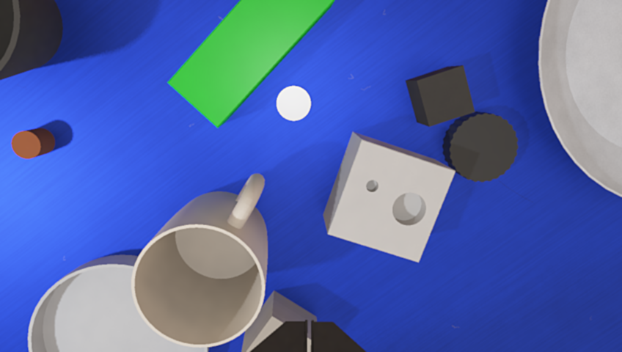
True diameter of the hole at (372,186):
0.3 inches
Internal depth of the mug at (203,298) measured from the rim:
3.4 inches
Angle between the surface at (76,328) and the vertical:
90°
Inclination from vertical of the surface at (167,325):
0°
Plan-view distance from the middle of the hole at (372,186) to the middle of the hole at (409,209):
1.2 inches
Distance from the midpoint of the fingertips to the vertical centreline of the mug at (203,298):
3.1 inches
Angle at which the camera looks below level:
78°
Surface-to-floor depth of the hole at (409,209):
0.5 inches
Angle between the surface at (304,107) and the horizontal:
0°
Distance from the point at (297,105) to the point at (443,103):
3.9 inches
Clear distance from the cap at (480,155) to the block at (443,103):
0.2 inches
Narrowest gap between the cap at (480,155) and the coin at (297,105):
3.9 inches
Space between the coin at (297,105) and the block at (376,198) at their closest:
1.4 inches
